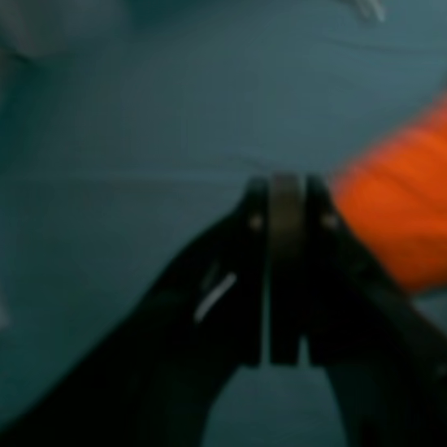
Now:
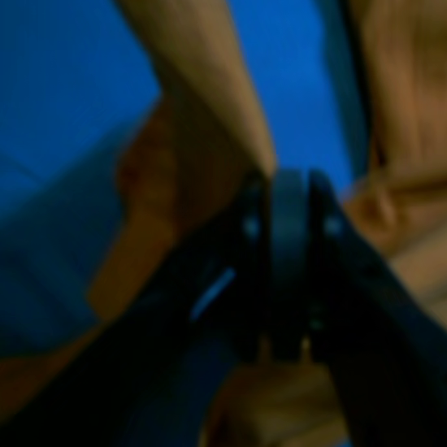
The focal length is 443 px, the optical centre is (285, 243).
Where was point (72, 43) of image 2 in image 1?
[314, 85]
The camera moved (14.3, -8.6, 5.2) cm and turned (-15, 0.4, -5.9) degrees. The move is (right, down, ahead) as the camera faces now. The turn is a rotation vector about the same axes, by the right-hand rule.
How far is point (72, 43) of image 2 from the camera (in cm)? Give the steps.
Match in image 1: (314, 85)
Lens distortion: small
Without the rotation = (314, 85) rotated by (15, -0.4, 5.9) degrees = (340, -58)
Shift in x = 340 − 72 = 268 px
Pixels from centre = 340 − 285 = 55 px
Depth = (focal length × move right − pixels from centre × move ahead) / shift = (443 × 14.3 − 55 × 5.2) / 268 = (6334.9 − 286) / 268 = 6048.9 / 268 = 22.6 cm
